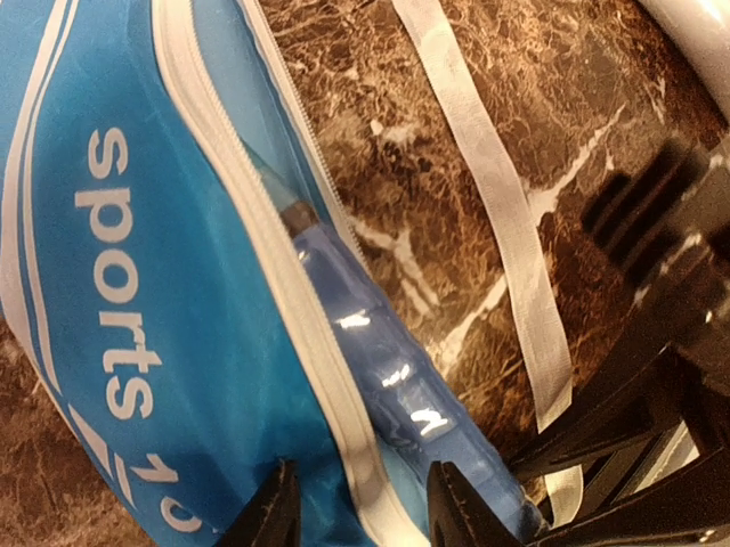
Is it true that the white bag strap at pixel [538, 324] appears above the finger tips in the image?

yes

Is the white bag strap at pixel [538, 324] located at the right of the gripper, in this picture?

yes

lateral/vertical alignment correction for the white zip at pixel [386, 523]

right by 0.7 centimeters, down by 2.4 centimeters

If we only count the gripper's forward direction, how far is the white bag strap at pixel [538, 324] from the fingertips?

around 6.6 centimeters

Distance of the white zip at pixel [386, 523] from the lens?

around 10.2 centimeters

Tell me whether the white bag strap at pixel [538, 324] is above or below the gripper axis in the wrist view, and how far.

up by 0.8 centimeters

